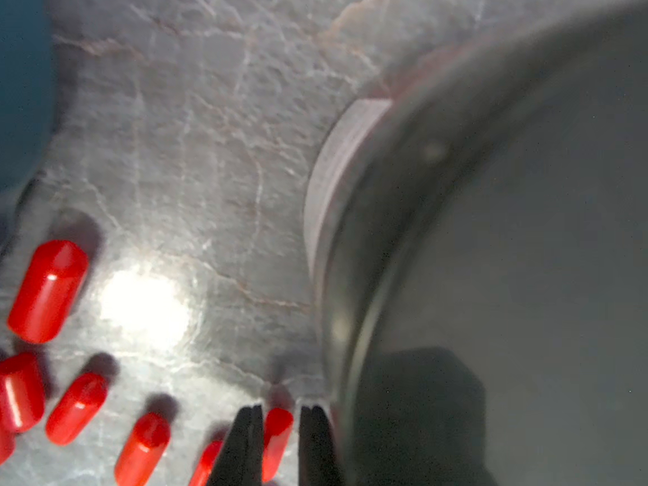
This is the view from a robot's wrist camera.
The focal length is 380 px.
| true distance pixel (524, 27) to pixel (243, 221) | 2.8 inches. |
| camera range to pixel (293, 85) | 3.1 inches. |
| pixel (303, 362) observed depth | 4.0 inches. |
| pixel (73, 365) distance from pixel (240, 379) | 1.8 inches. |
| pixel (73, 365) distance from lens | 3.7 inches. |
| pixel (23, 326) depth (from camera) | 3.1 inches. |
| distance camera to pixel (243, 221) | 3.5 inches. |
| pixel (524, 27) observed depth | 3.2 inches. |
